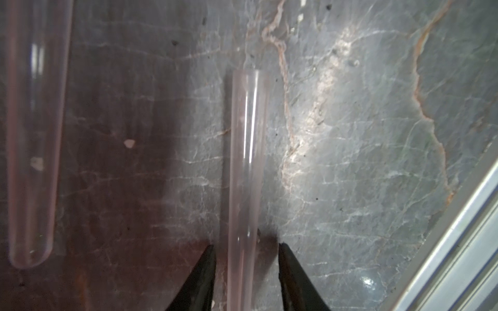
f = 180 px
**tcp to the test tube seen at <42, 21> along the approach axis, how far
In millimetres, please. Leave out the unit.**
22

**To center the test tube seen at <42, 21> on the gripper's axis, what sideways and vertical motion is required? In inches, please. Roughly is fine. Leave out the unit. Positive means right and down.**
-3, -4

